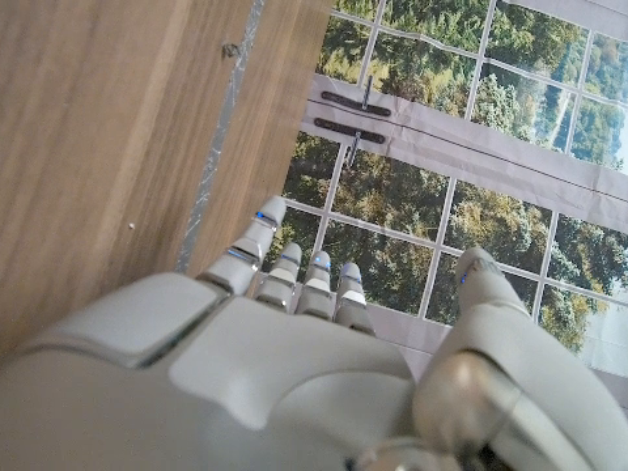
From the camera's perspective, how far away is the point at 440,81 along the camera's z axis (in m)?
0.49

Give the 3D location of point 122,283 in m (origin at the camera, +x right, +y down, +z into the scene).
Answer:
(-0.100, 0.024, 0.174)

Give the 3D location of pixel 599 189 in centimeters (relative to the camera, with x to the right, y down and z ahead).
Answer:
(51.1, -7.8, 44.7)

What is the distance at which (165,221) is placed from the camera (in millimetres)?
199

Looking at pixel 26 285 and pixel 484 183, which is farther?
pixel 484 183

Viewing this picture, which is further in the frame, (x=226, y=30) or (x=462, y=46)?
(x=462, y=46)

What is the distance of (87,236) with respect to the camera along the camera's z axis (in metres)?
0.14

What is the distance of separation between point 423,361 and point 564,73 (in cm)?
54.2

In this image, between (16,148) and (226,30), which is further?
(226,30)

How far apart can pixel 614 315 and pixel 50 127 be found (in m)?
0.70

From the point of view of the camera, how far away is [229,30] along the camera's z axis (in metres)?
0.22

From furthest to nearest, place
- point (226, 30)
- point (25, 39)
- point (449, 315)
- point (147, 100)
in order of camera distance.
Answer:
point (449, 315), point (226, 30), point (147, 100), point (25, 39)

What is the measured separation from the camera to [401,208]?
473 mm

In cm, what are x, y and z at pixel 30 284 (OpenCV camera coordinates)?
(-10.3, 1.7, 12.6)

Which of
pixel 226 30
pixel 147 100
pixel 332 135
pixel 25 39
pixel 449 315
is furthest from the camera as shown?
pixel 332 135

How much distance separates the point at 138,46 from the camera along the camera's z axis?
14.6cm

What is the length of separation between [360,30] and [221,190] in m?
0.42

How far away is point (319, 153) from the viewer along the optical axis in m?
0.50

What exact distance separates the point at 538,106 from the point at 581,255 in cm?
25.8

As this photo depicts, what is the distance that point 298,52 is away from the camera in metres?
0.39

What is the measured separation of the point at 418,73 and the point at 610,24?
0.38 metres

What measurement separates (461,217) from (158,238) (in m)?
0.44

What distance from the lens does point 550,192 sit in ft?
1.49
